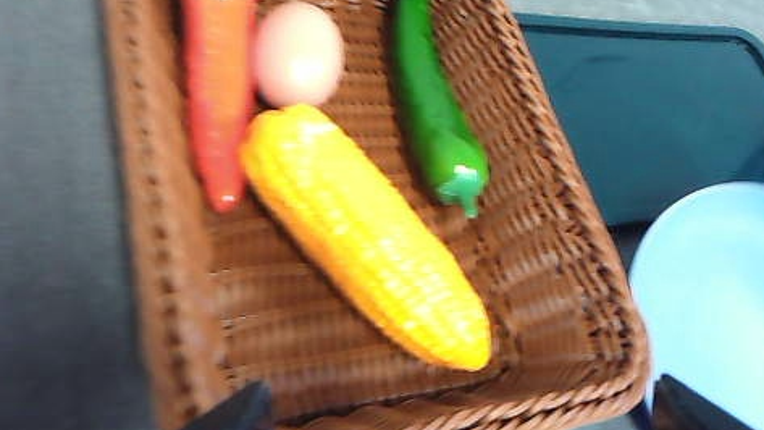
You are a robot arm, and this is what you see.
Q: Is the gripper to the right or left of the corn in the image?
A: Right
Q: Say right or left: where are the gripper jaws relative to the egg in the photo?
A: Right
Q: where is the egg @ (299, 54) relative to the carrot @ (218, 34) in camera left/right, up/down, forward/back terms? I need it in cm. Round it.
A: Right: 3 cm; down: 0 cm; forward: 2 cm
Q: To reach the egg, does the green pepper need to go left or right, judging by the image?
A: Left
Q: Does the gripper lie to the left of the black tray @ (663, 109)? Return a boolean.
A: True
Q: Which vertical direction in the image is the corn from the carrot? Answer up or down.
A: Down
